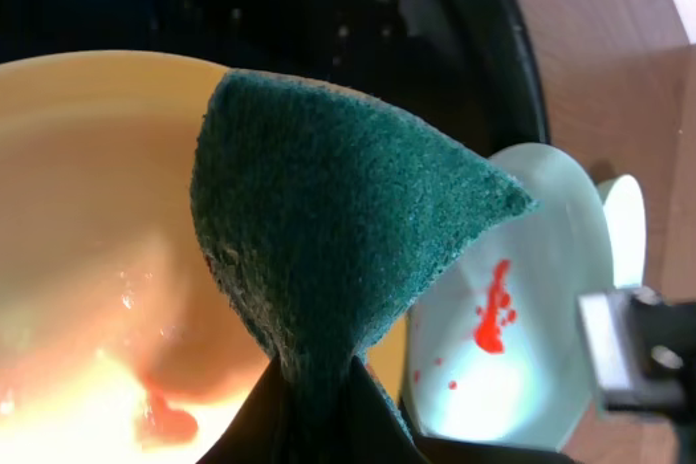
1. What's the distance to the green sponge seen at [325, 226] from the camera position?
0.076 m.
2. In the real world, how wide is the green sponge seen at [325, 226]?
Best guess: 0.054 m.
